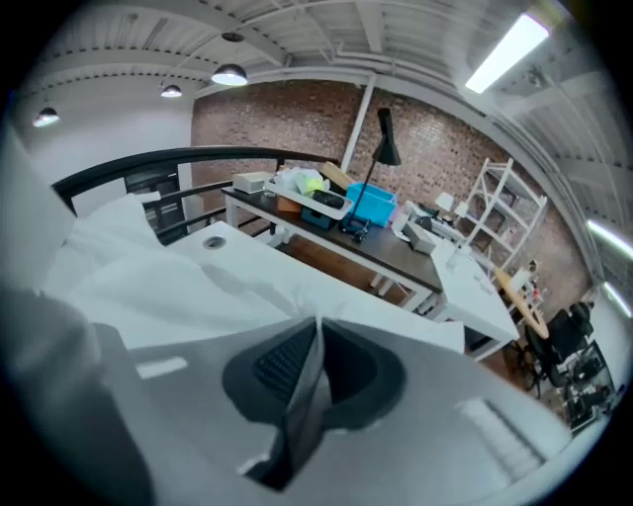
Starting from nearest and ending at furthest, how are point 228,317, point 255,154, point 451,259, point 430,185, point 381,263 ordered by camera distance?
point 228,317, point 381,263, point 451,259, point 255,154, point 430,185

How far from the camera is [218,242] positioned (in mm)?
385

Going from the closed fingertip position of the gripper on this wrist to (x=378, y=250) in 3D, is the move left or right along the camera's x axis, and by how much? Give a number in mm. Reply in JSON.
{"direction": "right", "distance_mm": 255}

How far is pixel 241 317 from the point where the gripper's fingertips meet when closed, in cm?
20.6

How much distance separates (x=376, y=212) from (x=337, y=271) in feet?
2.93

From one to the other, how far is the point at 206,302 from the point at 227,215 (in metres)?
0.75

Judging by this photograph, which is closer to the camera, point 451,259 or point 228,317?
point 228,317

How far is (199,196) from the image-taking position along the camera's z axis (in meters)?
4.46

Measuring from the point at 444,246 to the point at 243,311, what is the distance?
3.118 feet

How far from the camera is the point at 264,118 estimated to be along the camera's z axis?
99.34 inches

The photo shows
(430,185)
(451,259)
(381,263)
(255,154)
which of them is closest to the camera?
(381,263)

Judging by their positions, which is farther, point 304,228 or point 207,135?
point 207,135

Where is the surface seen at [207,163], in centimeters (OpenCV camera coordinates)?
(-355.9, -267.6, 377.0)

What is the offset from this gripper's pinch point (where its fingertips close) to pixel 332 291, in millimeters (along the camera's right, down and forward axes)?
(43, 55, 248)

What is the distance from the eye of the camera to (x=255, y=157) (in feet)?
3.04

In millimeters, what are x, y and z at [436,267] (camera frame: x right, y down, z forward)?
(560, 98, 593)

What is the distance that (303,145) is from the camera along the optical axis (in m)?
2.53

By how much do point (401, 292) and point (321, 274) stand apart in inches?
58.57

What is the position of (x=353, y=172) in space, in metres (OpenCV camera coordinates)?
(0.618, -1.294, 2.403)

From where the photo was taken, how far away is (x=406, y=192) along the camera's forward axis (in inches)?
85.52

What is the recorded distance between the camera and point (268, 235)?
1.59 meters

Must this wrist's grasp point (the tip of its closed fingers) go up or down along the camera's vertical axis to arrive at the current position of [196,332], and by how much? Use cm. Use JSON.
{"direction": "down", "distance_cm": 9.2}

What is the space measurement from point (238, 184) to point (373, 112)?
249.7 centimetres

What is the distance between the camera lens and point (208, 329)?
203 millimetres

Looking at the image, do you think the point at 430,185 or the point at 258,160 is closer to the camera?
the point at 430,185

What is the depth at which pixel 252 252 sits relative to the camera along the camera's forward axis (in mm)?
392

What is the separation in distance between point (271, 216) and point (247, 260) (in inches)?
14.09
